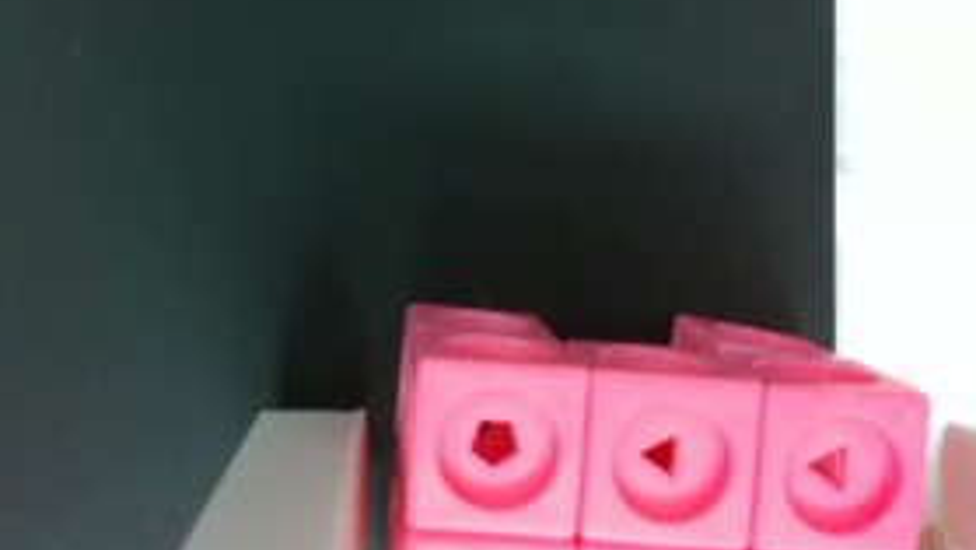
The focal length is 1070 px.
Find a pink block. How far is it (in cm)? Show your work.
Location: (669, 422)
Edges: (653, 545), (668, 350)
Apparent size = sqrt((668 - 653)^2 + (545 - 350)^2) = 196 px
True size ≈ 2.4 cm
Depth = focal length * true size / apparent size = 1070 * 2.4 / 196 = 13.1 cm
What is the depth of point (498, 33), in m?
0.158
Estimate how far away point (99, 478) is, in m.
0.157
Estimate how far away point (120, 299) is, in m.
0.156
